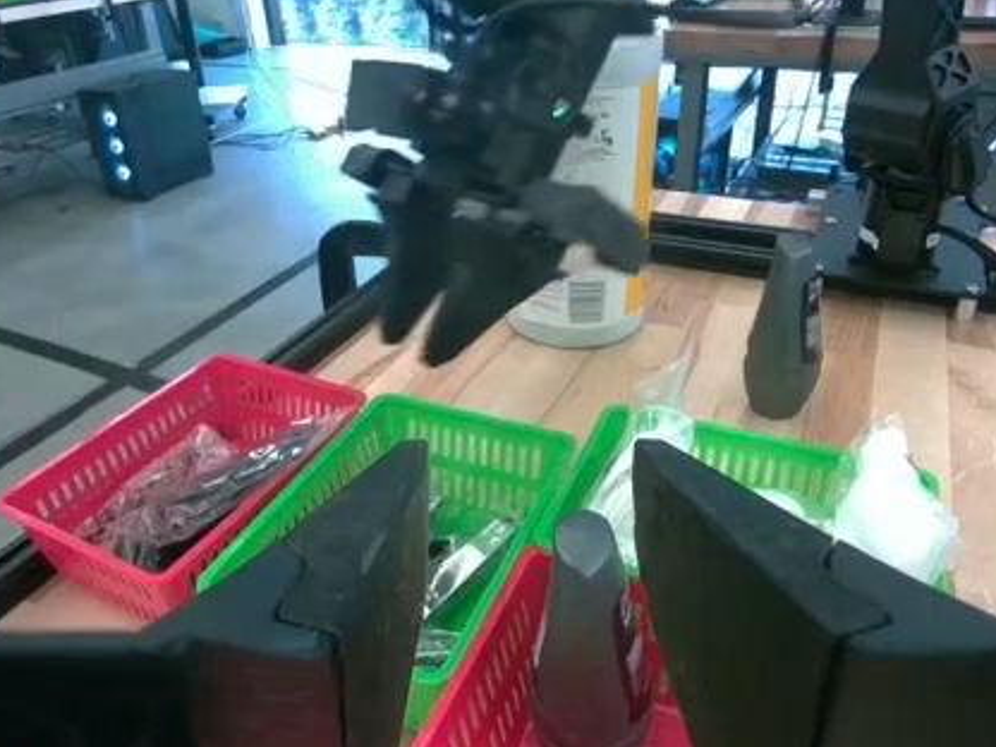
remaining TCP advance to the dark bottle at x=592, y=681: 9.8 cm
distance from fingertips to the green tray at x=501, y=460: 29.3 cm
the dark bottle at x=592, y=681 L-R distance from jaws: Right: 2.8 cm
